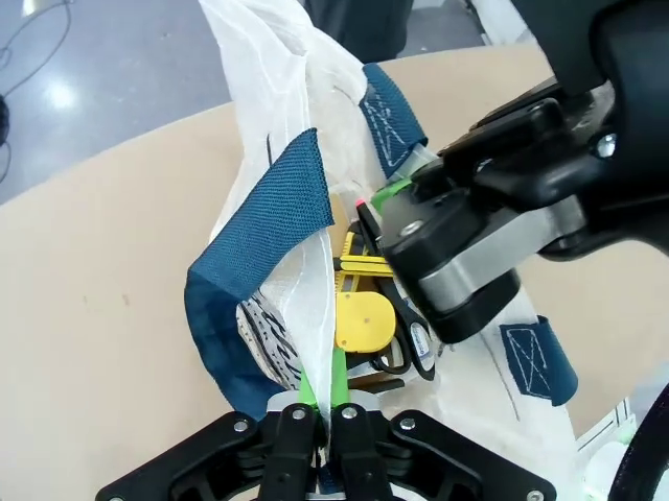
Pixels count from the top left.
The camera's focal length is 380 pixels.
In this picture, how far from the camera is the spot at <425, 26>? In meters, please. 1.510 meters, roughly.
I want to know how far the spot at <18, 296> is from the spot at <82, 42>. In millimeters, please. About 1710 millimeters apart.
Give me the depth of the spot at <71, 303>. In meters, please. I'd estimate 0.383 meters.
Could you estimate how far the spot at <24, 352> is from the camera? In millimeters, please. Its depth is about 366 millimeters.
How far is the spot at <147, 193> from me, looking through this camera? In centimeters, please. Estimated at 41.0 centimeters.
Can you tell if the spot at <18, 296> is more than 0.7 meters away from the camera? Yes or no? No.
